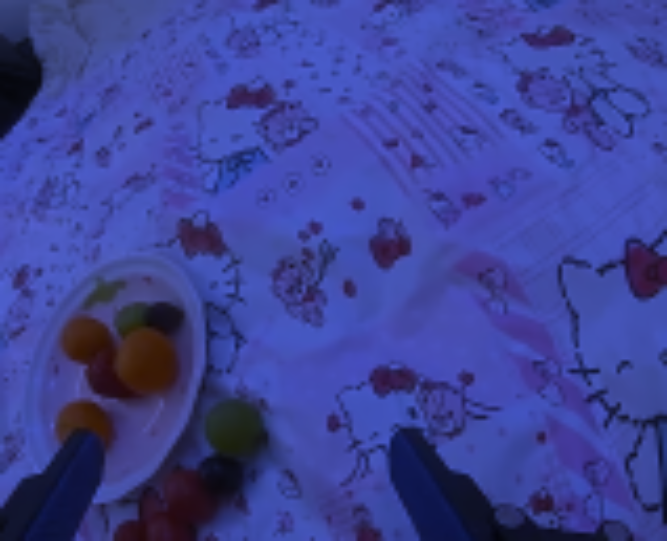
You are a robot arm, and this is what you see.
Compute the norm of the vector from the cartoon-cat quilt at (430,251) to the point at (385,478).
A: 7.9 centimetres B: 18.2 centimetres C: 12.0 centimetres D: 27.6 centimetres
C: 12.0 centimetres

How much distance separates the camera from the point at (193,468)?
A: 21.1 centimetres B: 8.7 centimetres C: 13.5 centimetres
A: 21.1 centimetres

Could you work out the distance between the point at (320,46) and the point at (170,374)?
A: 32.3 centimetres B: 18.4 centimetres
A: 32.3 centimetres

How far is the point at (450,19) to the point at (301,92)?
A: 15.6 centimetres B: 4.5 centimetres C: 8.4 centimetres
A: 15.6 centimetres

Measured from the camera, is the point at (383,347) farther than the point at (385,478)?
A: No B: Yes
B: Yes

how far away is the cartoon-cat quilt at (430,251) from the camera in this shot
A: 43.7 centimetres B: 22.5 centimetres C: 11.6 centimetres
B: 22.5 centimetres

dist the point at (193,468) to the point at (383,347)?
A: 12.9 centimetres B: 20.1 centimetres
A: 12.9 centimetres

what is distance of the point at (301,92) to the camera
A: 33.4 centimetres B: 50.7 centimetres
A: 33.4 centimetres

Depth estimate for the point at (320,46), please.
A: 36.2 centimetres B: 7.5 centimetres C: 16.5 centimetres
A: 36.2 centimetres

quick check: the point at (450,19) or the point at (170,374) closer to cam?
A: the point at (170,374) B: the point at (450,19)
A: the point at (170,374)

